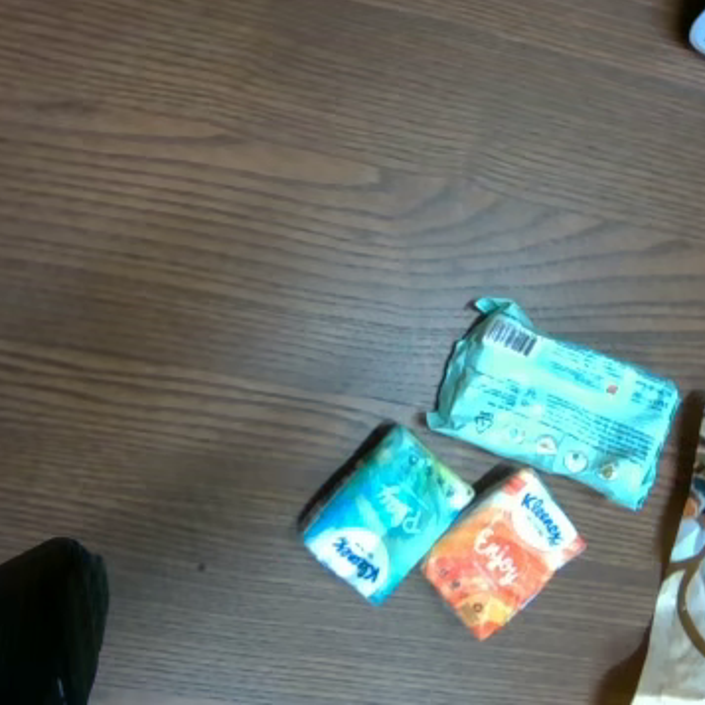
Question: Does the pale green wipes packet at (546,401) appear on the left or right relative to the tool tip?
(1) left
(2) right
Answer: (2)

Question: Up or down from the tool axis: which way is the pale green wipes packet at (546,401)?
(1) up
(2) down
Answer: (2)

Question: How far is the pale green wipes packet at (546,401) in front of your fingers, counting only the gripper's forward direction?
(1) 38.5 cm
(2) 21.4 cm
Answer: (2)

